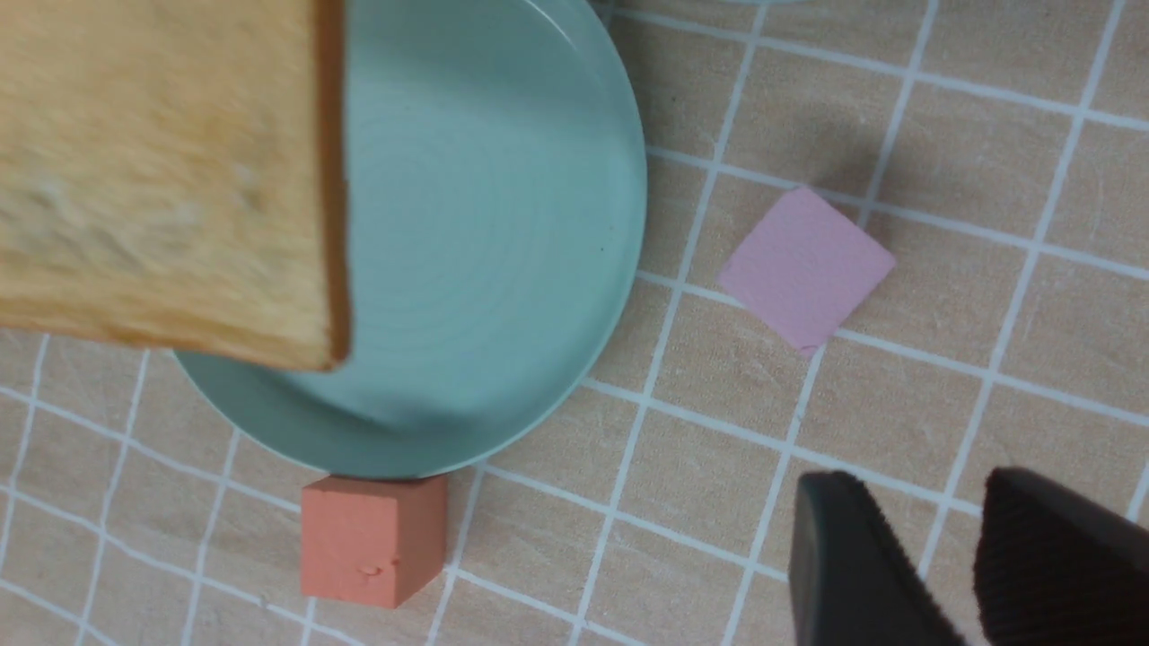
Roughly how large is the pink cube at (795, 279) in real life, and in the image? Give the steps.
Actual size: about 3.5 cm
Endpoints: (762, 320), (847, 219)
Size in pixels = sqrt((847 - 762)^2 + (320 - 219)^2) = 132 px
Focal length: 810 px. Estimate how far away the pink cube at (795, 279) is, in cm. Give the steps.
Distance = focal length * actual size / size in pixels = 810 * 3.5 / 132 = 21.5 cm
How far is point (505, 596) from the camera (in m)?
0.284
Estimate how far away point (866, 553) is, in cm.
9.1
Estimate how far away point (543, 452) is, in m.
0.278
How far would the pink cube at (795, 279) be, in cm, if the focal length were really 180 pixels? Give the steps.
Distance = focal length * actual size / size in pixels = 180 * 3.5 / 132 = 4.8 cm
